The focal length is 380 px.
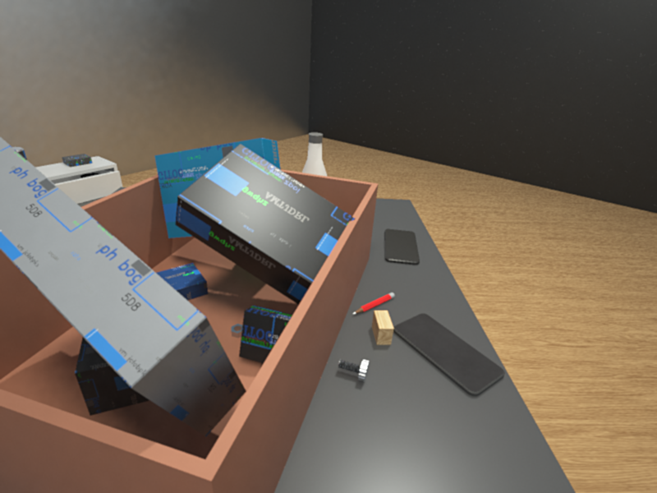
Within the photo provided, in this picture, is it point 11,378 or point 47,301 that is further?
point 47,301

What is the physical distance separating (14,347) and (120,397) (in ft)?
0.580

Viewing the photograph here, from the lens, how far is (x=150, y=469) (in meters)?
0.250

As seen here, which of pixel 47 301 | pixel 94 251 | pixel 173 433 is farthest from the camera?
pixel 47 301

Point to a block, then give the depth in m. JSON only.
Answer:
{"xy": [382, 328], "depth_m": 0.576}

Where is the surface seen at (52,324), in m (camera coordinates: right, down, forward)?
(-0.399, 0.112, 0.551)

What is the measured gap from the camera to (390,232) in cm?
92.6

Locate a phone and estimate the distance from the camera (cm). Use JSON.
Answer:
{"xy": [450, 354], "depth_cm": 57.1}

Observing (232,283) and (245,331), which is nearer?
(245,331)

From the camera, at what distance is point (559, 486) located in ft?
1.361

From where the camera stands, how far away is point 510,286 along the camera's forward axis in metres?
2.020

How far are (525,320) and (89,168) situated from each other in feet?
6.678

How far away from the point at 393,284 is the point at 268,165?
335 mm

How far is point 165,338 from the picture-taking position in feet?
0.808

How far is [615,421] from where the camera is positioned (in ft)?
4.293

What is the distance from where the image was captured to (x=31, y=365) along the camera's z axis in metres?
0.516

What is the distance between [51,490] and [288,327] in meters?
0.234

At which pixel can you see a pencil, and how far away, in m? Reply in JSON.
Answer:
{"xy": [375, 303], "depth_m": 0.672}

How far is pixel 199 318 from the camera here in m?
0.255

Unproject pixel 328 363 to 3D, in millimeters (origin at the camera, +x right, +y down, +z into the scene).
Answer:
(1, 169, 553)
